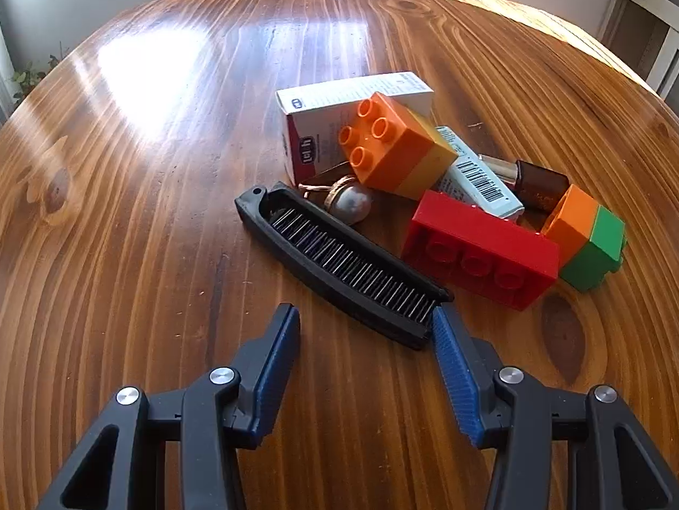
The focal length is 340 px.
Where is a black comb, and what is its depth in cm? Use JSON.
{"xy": [338, 262], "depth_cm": 13.8}
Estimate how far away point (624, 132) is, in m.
0.258
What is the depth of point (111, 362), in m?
0.108
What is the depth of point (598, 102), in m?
0.289
